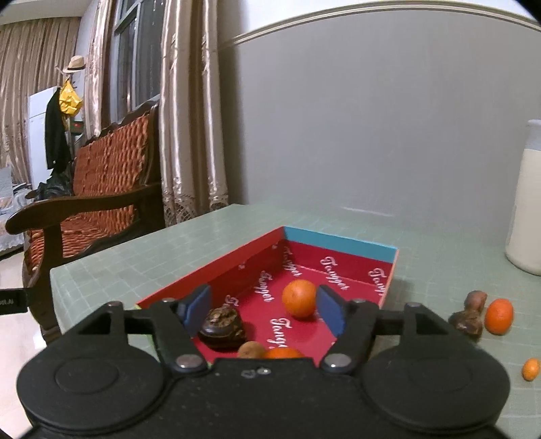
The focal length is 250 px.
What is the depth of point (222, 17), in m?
0.65
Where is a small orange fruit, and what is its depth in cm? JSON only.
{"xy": [299, 293], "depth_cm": 24.4}
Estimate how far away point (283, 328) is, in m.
0.24
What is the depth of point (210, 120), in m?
0.68
